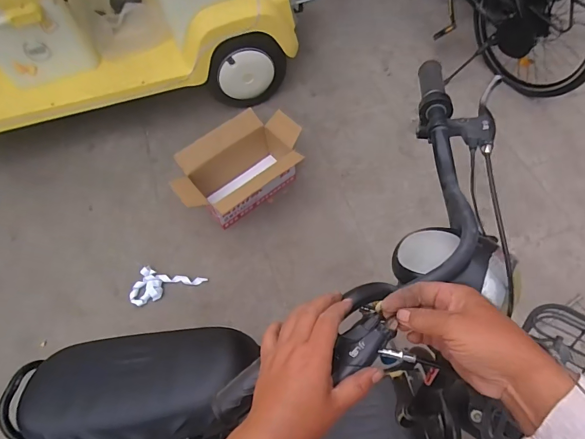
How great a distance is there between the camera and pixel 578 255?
1537 mm

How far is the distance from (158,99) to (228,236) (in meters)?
0.825

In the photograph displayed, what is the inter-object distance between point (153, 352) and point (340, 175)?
1.226 meters

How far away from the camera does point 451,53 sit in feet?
7.424

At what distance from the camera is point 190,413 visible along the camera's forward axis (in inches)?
25.21

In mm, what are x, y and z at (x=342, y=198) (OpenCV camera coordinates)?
(224, -96, 1703)

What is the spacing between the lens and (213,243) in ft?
5.324

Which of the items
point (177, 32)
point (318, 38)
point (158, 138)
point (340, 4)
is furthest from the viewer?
point (340, 4)

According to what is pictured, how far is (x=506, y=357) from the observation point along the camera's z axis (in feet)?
0.957

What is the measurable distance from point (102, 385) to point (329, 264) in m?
1.011

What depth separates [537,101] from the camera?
1.915m

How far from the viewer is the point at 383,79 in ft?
6.507

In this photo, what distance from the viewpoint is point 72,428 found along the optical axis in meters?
0.658

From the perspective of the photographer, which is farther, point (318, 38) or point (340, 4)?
point (340, 4)

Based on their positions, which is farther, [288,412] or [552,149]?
[552,149]

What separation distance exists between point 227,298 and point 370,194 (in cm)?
76.4

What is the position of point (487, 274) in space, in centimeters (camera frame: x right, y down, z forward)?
(23.7, 6.7, 45.6)

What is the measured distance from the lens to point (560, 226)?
1571 mm

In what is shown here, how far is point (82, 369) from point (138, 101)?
1.559 meters

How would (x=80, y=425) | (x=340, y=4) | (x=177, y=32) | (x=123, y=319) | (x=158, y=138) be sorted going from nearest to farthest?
1. (x=80, y=425)
2. (x=123, y=319)
3. (x=177, y=32)
4. (x=158, y=138)
5. (x=340, y=4)

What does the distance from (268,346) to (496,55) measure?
2.109 meters

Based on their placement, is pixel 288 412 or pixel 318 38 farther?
pixel 318 38

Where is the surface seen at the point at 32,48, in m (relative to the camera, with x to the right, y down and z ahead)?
(-1.159, -0.762, 1.672)
